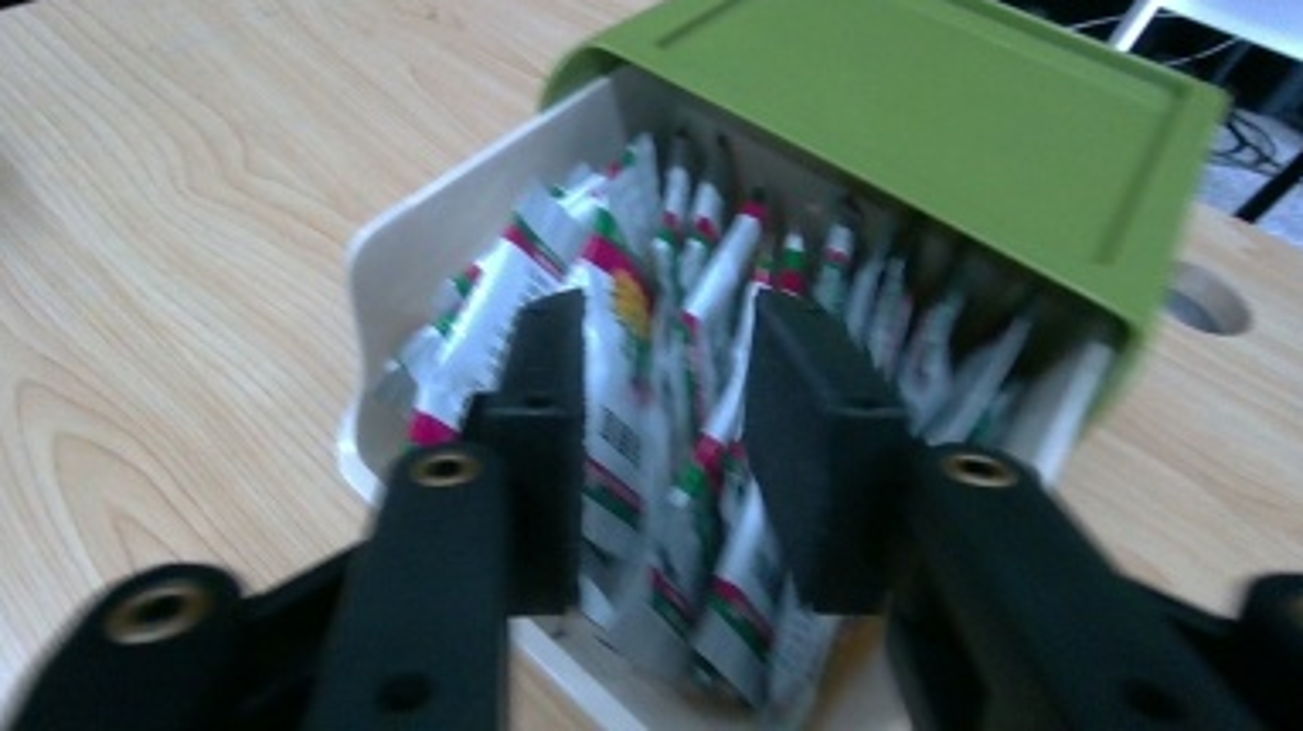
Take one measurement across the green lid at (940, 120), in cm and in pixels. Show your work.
Actual size ≈ 13.6 cm
Edge pixels: (668, 4), (1181, 223)
Size in the image = √((1181 - 668)² + (223 - 4)²) = 558 px
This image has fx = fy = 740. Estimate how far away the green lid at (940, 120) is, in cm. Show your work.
Depth = focal length × actual size / size in the image = 740 × 13.6 / 558 = 18.0 cm
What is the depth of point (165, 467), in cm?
23.4
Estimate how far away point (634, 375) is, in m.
0.162
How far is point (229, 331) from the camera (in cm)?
27.1
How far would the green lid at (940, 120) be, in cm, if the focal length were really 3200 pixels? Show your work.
Depth = focal length × actual size / size in the image = 3200 × 13.6 / 558 = 78.0 cm
